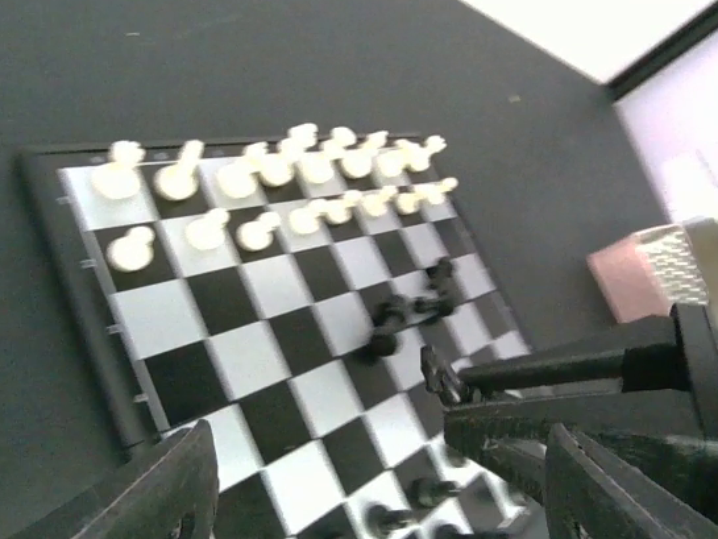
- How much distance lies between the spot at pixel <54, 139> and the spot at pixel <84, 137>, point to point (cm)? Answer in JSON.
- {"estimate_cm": 1.4}
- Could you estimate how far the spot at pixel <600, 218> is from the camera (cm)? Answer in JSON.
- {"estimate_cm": 58.7}
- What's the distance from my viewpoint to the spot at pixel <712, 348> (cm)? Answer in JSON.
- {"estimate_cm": 15.4}
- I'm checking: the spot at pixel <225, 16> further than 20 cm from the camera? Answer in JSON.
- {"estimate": true}
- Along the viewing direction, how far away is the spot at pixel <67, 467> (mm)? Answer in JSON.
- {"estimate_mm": 203}
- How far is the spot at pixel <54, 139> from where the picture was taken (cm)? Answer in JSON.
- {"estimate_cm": 25.9}
